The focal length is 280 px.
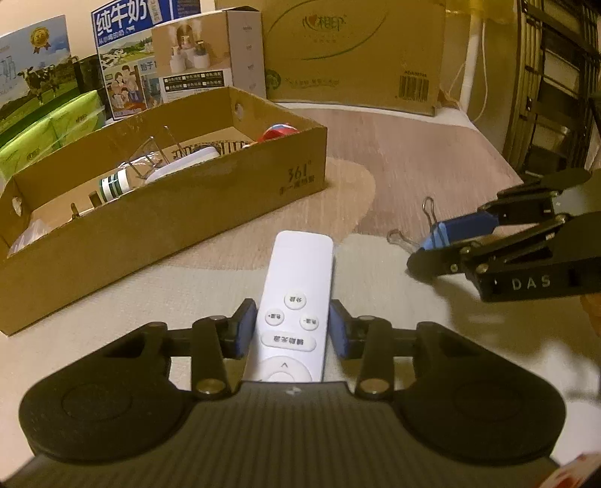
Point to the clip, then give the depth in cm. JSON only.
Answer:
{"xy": [435, 235], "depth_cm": 18.3}

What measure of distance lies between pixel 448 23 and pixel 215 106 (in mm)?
856

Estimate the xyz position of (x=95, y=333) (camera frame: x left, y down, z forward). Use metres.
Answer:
(0.138, 0.067, 0.152)

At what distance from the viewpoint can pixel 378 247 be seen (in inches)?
8.21

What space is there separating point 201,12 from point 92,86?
30.6 cm

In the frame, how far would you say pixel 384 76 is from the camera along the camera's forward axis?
16.05 inches

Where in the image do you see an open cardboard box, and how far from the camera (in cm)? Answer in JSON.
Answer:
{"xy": [169, 218], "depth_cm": 18.3}

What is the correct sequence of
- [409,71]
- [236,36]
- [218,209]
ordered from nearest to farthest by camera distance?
[218,209], [236,36], [409,71]

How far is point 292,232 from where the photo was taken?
7.31 inches

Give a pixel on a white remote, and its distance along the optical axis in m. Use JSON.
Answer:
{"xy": [300, 270], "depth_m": 0.163}

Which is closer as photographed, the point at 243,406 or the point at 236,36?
the point at 243,406

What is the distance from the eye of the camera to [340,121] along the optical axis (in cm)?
39.9

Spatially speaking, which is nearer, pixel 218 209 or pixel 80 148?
pixel 218 209

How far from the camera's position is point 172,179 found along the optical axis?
0.549ft

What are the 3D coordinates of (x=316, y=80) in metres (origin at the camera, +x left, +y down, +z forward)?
(-0.041, -0.278, 0.441)

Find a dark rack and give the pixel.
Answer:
(556, 75)

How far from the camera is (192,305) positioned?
0.568ft

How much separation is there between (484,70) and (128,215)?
1.06 metres

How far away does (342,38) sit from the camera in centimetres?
37.5

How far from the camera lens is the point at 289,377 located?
0.12 m

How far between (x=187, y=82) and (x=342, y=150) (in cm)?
25.3
